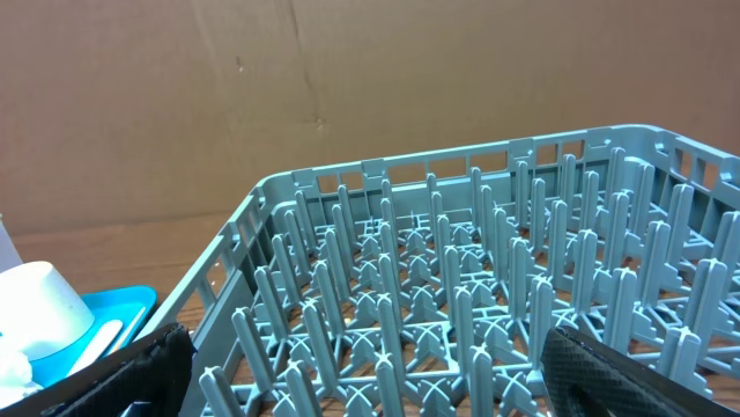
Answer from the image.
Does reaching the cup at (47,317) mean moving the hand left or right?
left

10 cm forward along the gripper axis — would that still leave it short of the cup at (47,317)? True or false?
true

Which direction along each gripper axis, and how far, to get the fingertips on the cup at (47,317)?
left by 33.1 cm, down by 19.2 cm and forward by 22.7 cm

